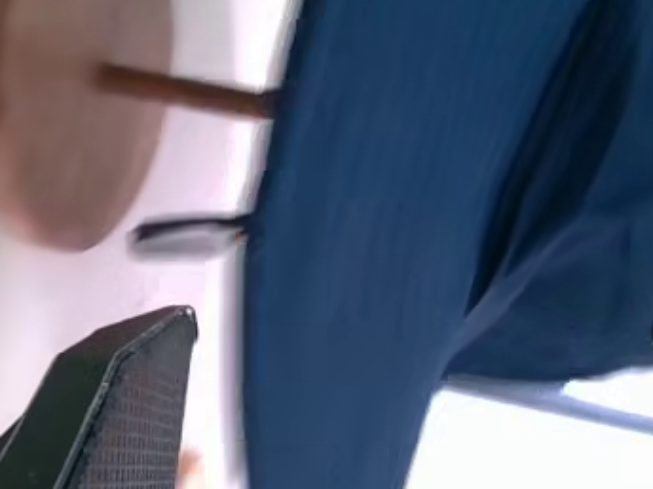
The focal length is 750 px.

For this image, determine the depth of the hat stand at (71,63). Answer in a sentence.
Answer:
The hat stand at (71,63) sits 26 centimetres from the camera.
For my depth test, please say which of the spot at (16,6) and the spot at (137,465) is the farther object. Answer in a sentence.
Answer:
Looking at the spot at (16,6) and the spot at (137,465), the one further back is the spot at (16,6).
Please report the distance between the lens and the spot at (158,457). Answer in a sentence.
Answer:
The range from the camera to the spot at (158,457) is 9 centimetres.
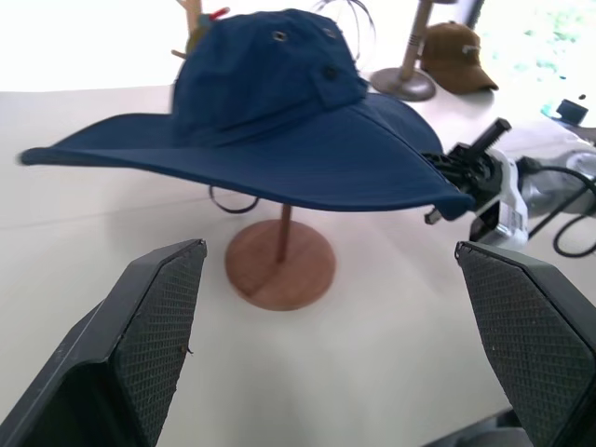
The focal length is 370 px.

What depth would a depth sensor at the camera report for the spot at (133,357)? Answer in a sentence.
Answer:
In this image, the depth of the spot at (133,357) is roughly 6 centimetres.
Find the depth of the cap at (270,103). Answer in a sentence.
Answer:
The cap at (270,103) appears at a camera distance of 27 centimetres.
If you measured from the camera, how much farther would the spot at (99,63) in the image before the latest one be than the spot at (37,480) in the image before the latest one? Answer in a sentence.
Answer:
From the camera, the spot at (99,63) in the image before the latest one is more distant than the spot at (37,480) in the image before the latest one by 22 centimetres.
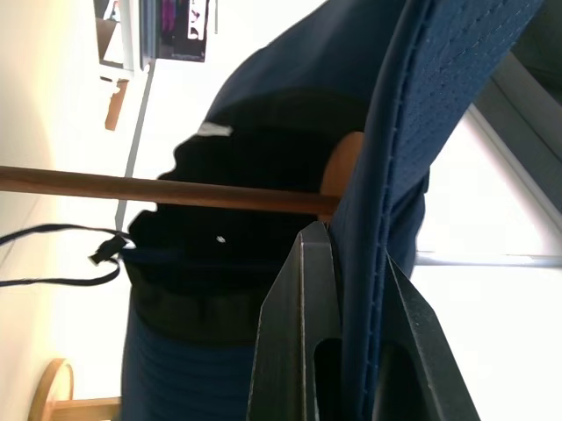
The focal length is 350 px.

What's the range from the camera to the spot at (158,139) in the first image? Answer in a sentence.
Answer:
The spot at (158,139) in the first image sits 34 centimetres from the camera.
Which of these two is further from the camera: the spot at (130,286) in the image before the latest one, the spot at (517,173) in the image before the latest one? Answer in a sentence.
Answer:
Looking at the spot at (130,286) in the image before the latest one and the spot at (517,173) in the image before the latest one, the one further back is the spot at (517,173) in the image before the latest one.
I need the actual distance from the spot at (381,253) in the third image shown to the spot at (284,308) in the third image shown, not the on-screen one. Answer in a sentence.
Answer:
The distance from the spot at (381,253) in the third image shown to the spot at (284,308) in the third image shown is 2 centimetres.
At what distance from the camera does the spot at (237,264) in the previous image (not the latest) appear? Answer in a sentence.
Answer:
The spot at (237,264) in the previous image (not the latest) sits 44 centimetres from the camera.
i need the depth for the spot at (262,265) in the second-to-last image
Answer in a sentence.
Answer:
The spot at (262,265) in the second-to-last image is at a depth of 44 centimetres.
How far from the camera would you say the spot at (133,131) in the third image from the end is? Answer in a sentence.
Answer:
In camera coordinates, the spot at (133,131) in the third image from the end has a depth of 31 centimetres.
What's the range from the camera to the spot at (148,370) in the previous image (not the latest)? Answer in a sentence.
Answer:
Seen from the camera, the spot at (148,370) in the previous image (not the latest) lies at a depth of 7 centimetres.
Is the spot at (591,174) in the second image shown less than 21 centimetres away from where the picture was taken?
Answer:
no
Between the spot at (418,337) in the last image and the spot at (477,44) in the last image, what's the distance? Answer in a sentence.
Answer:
Measured point to point, the spot at (418,337) in the last image and the spot at (477,44) in the last image are 7 centimetres apart.
